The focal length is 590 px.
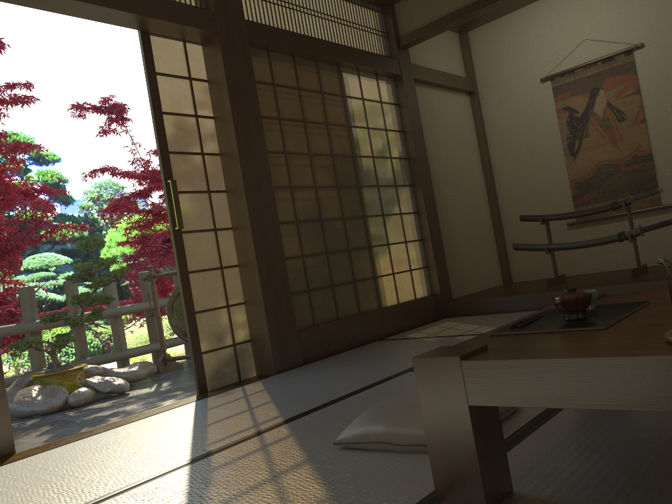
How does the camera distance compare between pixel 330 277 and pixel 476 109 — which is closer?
pixel 330 277

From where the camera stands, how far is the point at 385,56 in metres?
5.34

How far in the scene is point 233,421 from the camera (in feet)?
8.55

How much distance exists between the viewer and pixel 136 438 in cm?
261

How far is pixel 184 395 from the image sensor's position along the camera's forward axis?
4.19 meters

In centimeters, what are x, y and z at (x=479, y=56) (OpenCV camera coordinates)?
(154, -211, 635)

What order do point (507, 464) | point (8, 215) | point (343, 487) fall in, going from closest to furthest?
point (507, 464) → point (343, 487) → point (8, 215)

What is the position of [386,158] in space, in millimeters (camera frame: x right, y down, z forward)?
(439, -814, 5116)

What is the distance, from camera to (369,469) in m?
1.70

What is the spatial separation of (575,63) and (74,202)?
746 cm

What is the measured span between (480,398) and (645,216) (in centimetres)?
489

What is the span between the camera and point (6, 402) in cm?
278

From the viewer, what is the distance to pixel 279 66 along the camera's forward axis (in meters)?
4.32

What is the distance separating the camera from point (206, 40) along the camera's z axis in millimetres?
3893

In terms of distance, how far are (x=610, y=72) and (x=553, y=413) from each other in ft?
15.0

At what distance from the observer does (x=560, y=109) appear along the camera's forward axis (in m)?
5.81

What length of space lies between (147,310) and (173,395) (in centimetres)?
208

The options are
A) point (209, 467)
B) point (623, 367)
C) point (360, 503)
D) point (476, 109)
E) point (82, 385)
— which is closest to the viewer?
point (623, 367)

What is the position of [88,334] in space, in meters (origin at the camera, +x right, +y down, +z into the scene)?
(-3.84, 1.28, 9.20)

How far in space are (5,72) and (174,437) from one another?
8.52 m

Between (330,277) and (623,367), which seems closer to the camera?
(623,367)

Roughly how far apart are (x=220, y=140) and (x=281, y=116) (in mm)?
565

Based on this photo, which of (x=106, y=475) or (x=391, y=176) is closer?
(x=106, y=475)
